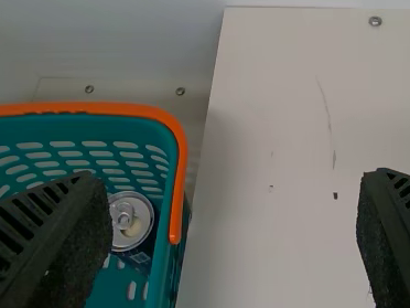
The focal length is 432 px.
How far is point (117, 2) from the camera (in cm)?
49.7
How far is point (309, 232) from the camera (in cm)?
36.9
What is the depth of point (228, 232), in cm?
37.4
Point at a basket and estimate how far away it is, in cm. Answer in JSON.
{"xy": [176, 184], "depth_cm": 32.3}
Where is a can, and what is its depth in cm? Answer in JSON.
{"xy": [131, 220], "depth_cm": 36.8}
